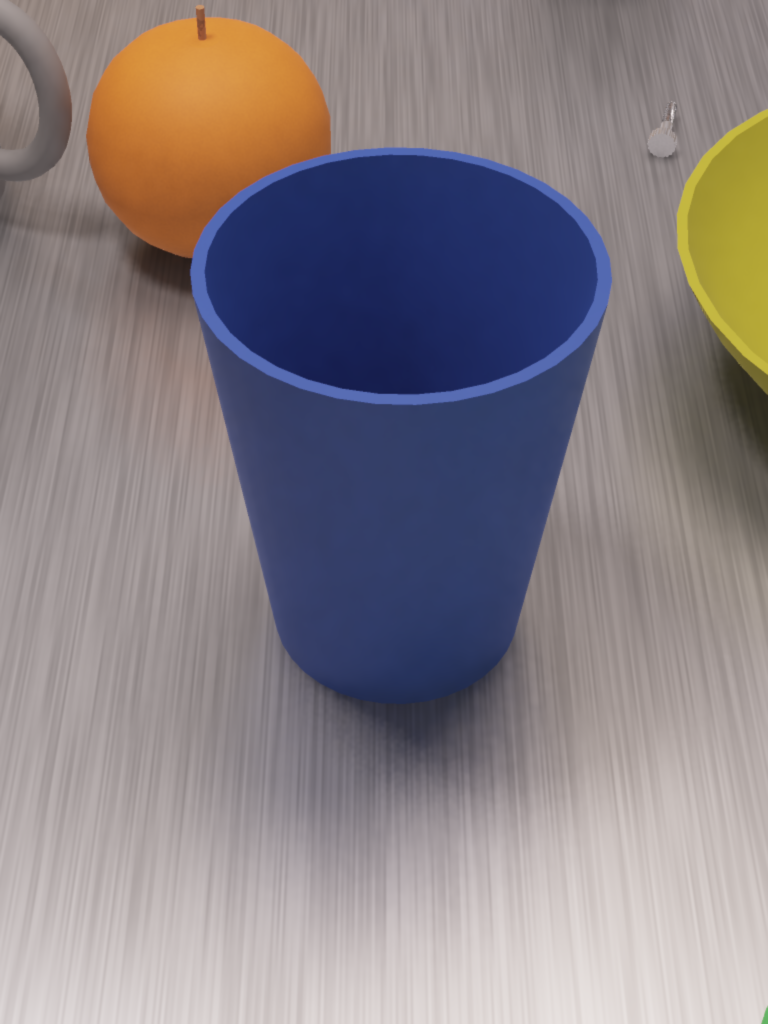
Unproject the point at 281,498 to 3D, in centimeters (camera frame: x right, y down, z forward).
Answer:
(-2.2, -0.3, 37.6)

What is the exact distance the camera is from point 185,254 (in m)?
0.533

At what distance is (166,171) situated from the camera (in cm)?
50.5

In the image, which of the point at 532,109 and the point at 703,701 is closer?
the point at 703,701

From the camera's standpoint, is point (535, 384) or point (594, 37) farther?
point (594, 37)

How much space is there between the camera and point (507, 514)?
0.378 metres

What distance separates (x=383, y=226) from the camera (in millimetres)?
410

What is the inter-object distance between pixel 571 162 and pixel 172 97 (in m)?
0.154

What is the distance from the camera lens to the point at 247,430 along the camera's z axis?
368 millimetres

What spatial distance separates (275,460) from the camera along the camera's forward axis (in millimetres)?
366

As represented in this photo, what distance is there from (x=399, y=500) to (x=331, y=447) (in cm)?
2.0

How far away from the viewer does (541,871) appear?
1.284 ft

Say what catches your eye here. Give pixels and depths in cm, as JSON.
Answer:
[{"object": "cup", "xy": [399, 480], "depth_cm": 35.6}]

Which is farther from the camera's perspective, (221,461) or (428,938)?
(221,461)

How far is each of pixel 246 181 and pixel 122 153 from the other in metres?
0.038

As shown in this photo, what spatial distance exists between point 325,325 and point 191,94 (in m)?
0.117

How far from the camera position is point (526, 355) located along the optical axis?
0.413m

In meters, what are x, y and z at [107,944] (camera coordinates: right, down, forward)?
(-0.060, 0.094, 0.378)
